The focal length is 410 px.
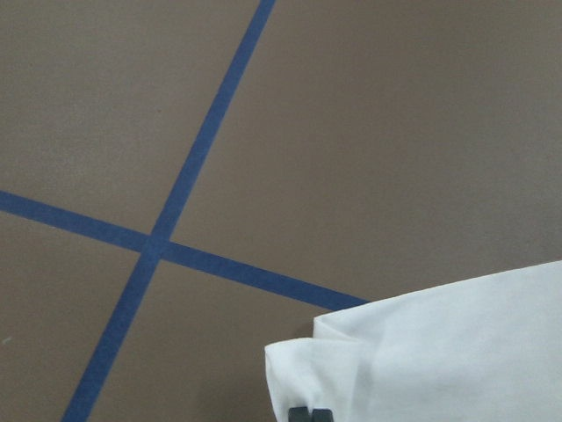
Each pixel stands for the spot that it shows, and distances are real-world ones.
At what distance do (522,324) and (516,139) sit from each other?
118 millimetres

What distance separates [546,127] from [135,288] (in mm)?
266

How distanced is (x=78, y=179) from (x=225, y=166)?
0.251 ft

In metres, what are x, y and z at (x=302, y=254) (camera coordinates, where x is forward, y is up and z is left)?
(0.208, -0.021, -0.011)

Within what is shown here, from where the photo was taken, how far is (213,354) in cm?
18.3

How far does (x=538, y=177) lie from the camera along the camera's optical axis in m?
0.24

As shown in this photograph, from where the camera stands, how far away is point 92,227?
0.20 metres

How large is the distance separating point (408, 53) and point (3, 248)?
0.875 ft

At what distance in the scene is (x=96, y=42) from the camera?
0.26 metres

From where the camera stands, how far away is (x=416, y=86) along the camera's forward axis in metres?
0.27

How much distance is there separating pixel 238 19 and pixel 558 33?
0.24m

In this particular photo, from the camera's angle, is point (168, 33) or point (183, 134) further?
point (168, 33)

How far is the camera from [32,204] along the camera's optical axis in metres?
0.20

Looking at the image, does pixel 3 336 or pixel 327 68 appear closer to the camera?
pixel 3 336

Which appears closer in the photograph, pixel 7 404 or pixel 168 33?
pixel 7 404

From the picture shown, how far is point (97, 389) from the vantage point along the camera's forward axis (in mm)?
173

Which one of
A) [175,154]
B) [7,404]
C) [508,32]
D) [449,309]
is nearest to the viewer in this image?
[7,404]

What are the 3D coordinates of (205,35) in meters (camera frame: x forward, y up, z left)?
(0.267, 0.116, 0.049)

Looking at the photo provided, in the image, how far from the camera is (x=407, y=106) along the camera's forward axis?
258 millimetres

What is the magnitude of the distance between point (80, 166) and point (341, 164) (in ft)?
0.47

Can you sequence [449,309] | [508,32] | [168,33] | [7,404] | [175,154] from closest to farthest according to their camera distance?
[7,404], [449,309], [175,154], [168,33], [508,32]

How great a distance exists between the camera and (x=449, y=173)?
0.785 ft

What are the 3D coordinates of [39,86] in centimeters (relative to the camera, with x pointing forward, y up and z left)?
(23.6, 7.3, 14.1)
